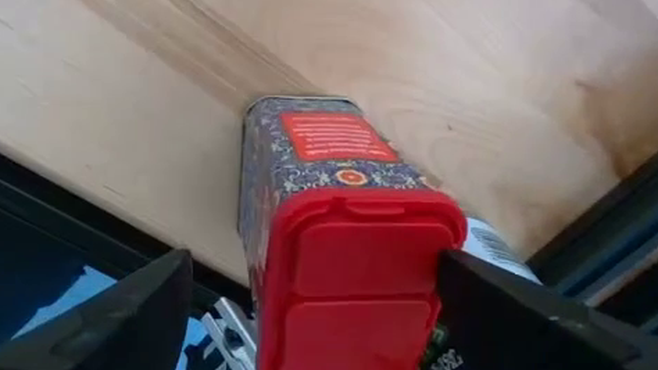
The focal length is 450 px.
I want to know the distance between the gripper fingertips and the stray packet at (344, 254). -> 0.7 cm
